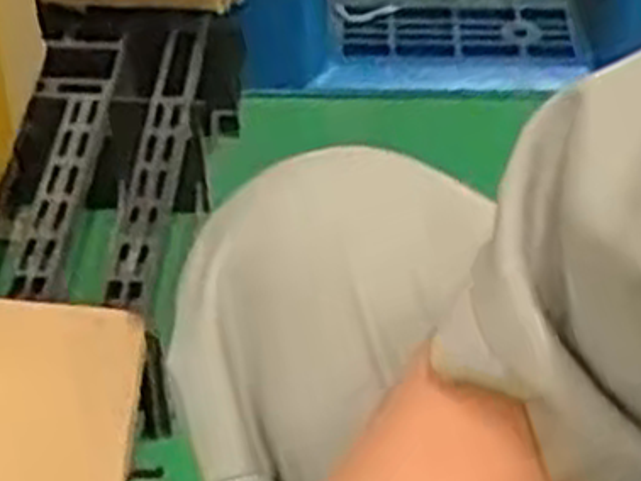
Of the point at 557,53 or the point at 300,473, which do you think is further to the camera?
the point at 557,53

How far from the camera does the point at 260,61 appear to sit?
1302 millimetres

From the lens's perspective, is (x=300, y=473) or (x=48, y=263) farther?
(x=48, y=263)

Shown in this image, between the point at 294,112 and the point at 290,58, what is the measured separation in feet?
0.210

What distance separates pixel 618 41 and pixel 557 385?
0.972 metres

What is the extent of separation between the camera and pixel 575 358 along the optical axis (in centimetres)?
37.5

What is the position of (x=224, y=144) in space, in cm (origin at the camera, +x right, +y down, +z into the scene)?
(-9.1, -9.1, 124.3)

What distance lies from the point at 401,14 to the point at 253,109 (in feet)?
0.695

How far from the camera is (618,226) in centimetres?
33.7

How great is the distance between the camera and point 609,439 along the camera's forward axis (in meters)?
0.378

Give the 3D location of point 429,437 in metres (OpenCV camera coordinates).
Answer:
(0.032, 0.058, 0.387)

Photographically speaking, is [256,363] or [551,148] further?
[256,363]

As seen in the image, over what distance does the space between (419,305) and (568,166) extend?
16.1 cm

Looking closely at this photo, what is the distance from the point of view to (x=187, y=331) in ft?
1.636

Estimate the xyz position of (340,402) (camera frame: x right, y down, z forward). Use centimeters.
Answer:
(0.8, 6.4, 52.1)

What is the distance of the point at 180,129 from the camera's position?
42.23 inches

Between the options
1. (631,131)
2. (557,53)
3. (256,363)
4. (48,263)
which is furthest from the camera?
(557,53)

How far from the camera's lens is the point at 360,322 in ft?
1.699

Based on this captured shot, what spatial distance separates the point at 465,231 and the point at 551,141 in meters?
0.147

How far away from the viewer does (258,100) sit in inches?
49.64

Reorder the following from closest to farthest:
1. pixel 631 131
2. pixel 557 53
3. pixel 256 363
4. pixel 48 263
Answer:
pixel 631 131 < pixel 256 363 < pixel 48 263 < pixel 557 53

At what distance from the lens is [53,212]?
0.994 meters

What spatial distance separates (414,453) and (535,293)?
0.059 m
